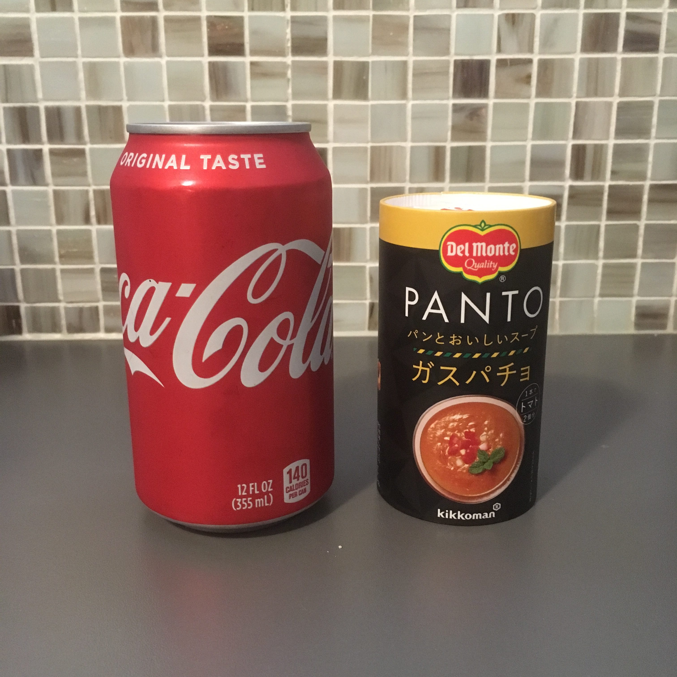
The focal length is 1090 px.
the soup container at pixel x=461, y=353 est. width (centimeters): 5.1
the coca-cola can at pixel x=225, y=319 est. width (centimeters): 6.2
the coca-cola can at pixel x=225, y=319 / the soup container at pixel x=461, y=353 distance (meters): 0.073
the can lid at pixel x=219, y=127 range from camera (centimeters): 31.1
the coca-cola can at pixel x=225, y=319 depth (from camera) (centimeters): 32.1
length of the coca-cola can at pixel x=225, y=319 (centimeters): 12.2
